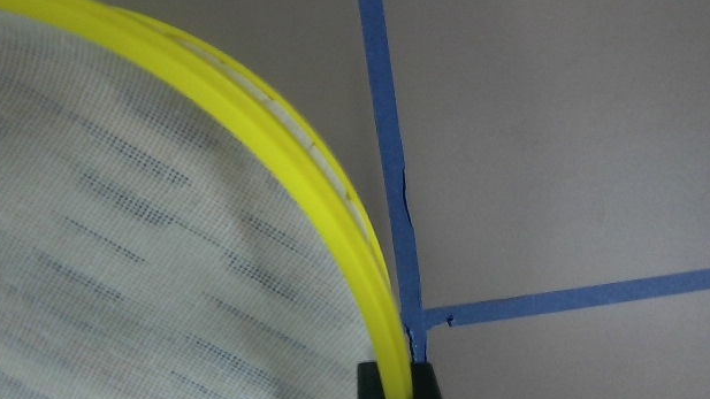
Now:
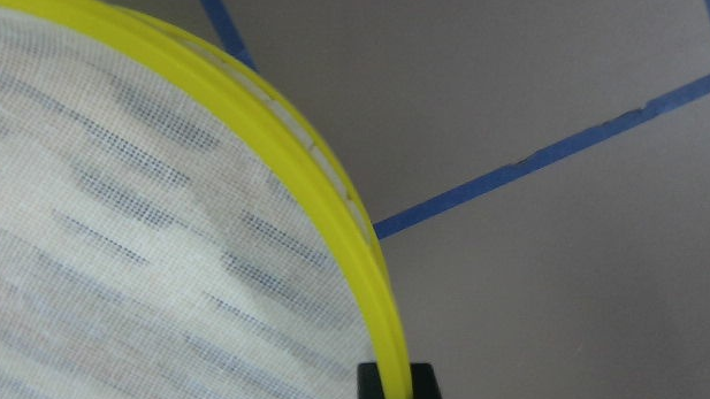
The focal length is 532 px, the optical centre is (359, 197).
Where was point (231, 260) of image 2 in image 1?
moved
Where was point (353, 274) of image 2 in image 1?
moved
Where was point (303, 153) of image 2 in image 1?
moved
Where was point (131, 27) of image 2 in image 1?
moved
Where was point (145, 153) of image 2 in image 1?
moved
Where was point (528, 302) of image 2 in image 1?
out of view
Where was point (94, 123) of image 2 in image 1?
moved
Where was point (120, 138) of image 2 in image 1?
moved
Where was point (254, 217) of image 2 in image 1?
moved
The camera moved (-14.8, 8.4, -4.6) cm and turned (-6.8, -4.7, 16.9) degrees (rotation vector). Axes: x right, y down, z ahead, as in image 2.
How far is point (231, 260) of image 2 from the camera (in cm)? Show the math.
Match in image 1: it moved, so can't triangulate
Estimated depth: about 16.1 cm
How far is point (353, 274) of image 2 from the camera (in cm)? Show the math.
Match in image 1: it moved, so can't triangulate
Estimated depth: about 12.7 cm
